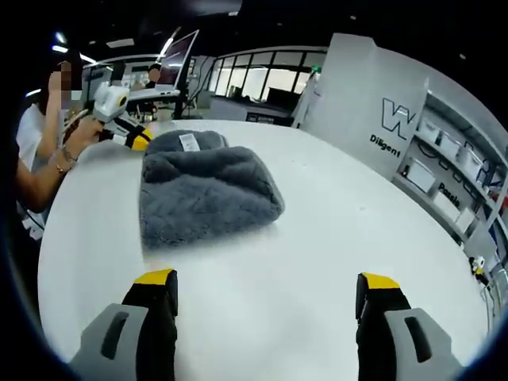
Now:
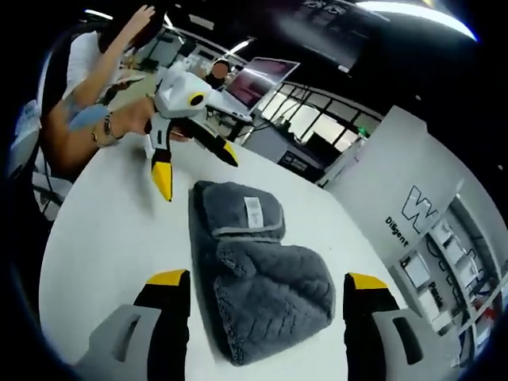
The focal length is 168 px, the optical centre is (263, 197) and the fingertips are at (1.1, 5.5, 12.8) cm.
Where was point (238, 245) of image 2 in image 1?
[158, 155]
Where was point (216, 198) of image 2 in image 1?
[154, 143]
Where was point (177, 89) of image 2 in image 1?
[109, 100]
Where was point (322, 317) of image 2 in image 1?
[262, 202]
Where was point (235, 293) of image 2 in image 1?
[157, 190]
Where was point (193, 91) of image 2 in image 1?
[119, 96]
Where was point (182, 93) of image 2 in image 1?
[113, 101]
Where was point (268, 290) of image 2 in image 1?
[190, 183]
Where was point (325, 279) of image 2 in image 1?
[251, 160]
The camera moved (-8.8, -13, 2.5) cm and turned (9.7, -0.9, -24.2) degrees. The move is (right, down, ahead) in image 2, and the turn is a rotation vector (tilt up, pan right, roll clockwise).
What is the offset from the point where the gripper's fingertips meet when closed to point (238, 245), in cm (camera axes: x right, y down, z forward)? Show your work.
In image 1: (158, 155)
Lens distortion: too large to triangulate
Depth ≈ 18.0 cm
Right of the camera ≈ -2.8 cm
Down from the camera ≈ 5.3 cm
From the fingertips = (right, down, depth) - fingertips = (-2.8, 5.3, 18.0) - (1.1, 5.5, 12.8) = (-3.9, -0.2, 5.2) cm
Is that point where the fingertips would close? no
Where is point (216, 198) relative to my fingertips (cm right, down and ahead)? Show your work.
In image 1: (154, 143)
Lens distortion: too large to triangulate
Depth ≈ 24.4 cm
Right of the camera ≈ -7.0 cm
Down from the camera ≈ 0.0 cm
From the fingertips = (right, down, depth) - fingertips = (-7.0, 0.0, 24.4) - (1.1, 5.5, 12.8) = (-8.1, -5.5, 11.6) cm
Is that point where the fingertips would close? no
